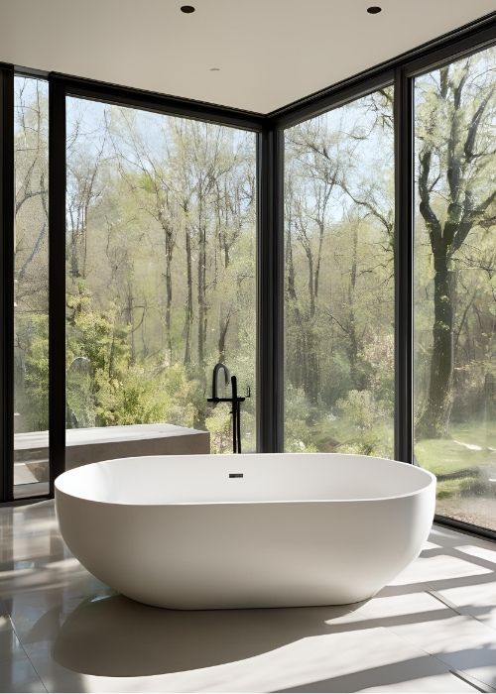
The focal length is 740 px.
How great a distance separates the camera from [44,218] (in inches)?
192

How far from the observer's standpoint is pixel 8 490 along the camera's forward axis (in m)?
4.74

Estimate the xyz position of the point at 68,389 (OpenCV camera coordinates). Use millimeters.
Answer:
(-1196, 282, 4941)

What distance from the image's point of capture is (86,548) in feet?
9.77

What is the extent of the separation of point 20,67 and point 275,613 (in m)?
3.70

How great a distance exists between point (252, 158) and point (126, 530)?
12.3 ft

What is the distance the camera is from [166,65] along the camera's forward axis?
15.2ft

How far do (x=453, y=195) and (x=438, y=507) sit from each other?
1.83 m

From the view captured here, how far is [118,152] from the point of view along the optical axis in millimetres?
5141

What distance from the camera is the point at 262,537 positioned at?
9.39 ft

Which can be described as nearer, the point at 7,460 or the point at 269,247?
the point at 7,460

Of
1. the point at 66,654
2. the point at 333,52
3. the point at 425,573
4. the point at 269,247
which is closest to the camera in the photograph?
the point at 66,654

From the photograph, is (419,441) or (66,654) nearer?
(66,654)

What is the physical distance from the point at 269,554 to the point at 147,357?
8.56ft

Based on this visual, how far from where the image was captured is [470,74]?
4.21m

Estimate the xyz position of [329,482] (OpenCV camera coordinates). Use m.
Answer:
(0.45, 0.74, 4.05)

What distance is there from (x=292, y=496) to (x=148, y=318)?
185 centimetres

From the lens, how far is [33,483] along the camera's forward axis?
192 inches

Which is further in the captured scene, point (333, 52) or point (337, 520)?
point (333, 52)

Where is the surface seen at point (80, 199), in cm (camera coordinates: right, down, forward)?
(-113, -100, 501)

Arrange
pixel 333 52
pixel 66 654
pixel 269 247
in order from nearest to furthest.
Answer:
pixel 66 654
pixel 333 52
pixel 269 247

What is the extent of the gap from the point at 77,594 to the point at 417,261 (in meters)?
2.74

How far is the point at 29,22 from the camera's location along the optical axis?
13.0 ft
